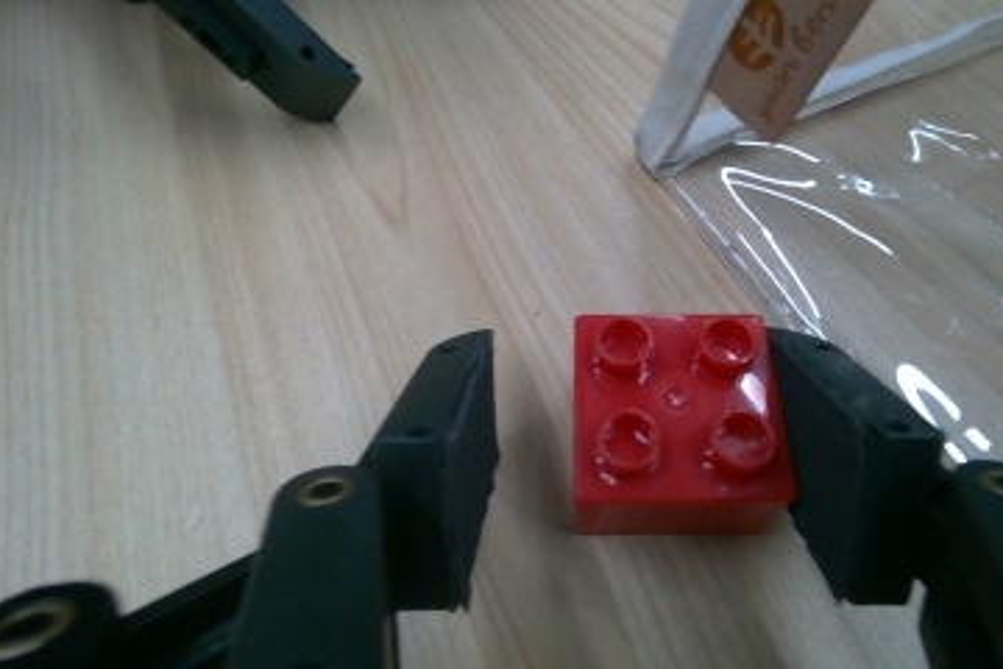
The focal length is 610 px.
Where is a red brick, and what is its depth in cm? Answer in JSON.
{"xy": [681, 419], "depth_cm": 8.3}
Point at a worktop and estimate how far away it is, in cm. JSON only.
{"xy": [165, 266], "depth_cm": 12.9}
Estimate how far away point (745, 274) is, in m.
0.126
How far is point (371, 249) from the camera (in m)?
0.131
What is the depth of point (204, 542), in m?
0.100
